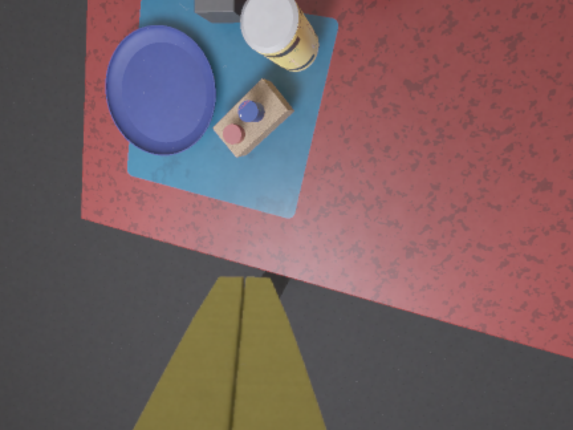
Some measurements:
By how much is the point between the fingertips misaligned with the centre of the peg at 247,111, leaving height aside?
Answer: 4.7 inches
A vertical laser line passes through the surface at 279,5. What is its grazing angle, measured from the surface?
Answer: 90°
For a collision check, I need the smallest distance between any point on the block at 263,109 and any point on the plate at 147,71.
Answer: 0.6 inches
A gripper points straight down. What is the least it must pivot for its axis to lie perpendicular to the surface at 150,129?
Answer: 0°
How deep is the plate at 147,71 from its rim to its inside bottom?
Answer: 0.4 inches
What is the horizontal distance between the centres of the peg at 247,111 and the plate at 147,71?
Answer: 5.6 inches
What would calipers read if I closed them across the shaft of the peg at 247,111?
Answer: 0.9 inches
